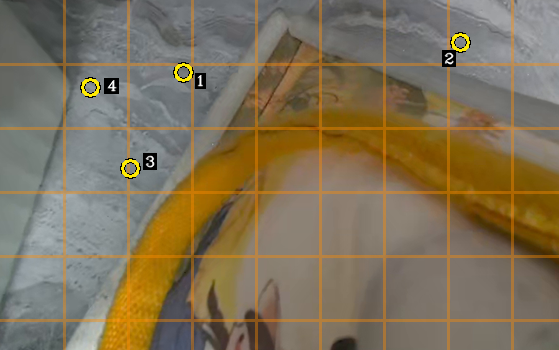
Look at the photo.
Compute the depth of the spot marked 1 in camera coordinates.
About 40.0cm.
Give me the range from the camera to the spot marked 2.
About 39.8cm.
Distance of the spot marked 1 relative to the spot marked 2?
Around 23.7cm, point to point.
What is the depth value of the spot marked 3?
38.5cm from the camera.
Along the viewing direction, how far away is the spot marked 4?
The depth is 39.9cm.
